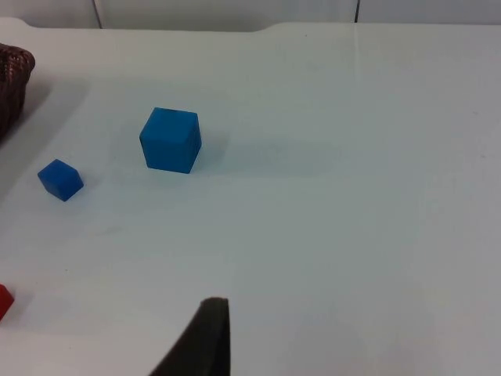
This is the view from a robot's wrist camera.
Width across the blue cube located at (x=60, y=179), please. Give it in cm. 3.8 cm.
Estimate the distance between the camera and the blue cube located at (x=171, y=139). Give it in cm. 49.8 cm.
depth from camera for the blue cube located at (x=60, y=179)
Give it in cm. 49.7 cm.
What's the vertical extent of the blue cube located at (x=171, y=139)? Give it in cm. 5.1 cm.
